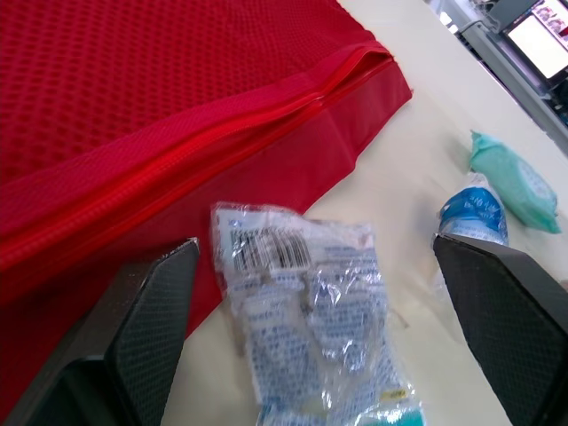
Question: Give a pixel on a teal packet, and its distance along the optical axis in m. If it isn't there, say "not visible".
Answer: (x=515, y=177), 0.267 m

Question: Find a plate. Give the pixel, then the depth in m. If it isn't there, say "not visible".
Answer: not visible

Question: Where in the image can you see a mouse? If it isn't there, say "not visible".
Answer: not visible

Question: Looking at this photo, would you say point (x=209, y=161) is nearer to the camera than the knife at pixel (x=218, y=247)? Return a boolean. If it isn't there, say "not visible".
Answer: not visible

